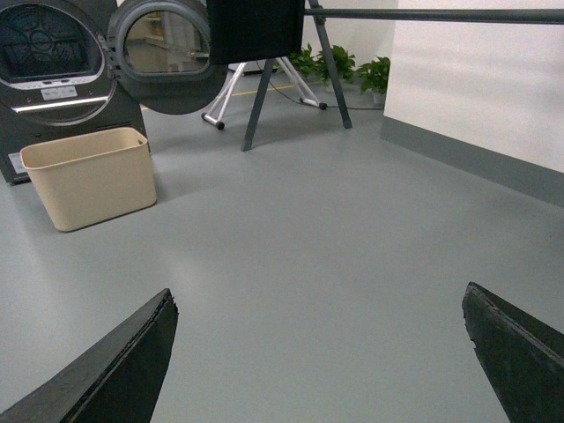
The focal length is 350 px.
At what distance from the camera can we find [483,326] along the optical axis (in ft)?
0.29

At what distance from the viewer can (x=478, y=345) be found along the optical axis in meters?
0.09

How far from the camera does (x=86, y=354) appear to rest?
0.07m

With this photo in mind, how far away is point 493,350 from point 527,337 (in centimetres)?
1.2

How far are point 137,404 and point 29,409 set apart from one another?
23 millimetres

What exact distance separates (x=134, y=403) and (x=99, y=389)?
0.01 meters

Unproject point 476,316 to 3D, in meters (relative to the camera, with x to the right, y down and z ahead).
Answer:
(0.052, 0.027, 0.093)

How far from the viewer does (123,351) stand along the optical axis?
7.4 centimetres

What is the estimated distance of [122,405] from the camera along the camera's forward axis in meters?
0.07

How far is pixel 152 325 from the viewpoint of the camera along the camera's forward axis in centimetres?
8.4

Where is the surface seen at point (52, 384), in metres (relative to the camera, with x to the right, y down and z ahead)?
(-0.043, 0.032, 0.065)

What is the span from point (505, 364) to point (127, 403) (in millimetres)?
87

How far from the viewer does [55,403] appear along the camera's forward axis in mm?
61

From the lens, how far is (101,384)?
0.218 feet

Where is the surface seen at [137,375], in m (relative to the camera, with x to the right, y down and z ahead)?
(-0.033, 0.036, 0.078)

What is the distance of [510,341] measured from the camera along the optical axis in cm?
8.0
